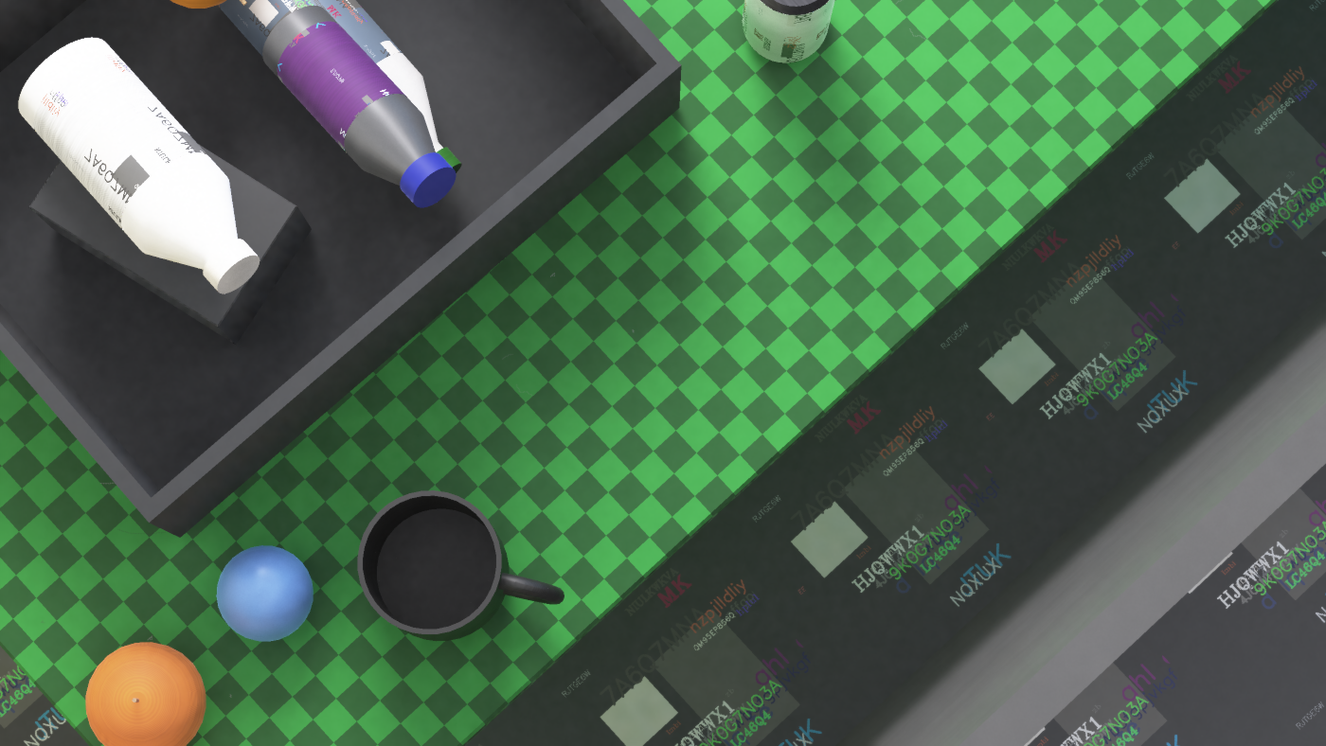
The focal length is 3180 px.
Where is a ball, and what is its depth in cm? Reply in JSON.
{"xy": [264, 593], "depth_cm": 185.1}
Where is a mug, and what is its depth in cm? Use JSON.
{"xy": [439, 567], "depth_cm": 190.6}
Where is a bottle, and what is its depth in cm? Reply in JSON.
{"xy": [357, 103], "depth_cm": 180.7}
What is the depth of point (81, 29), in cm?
194.6
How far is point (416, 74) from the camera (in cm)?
189.7
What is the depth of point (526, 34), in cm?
194.7
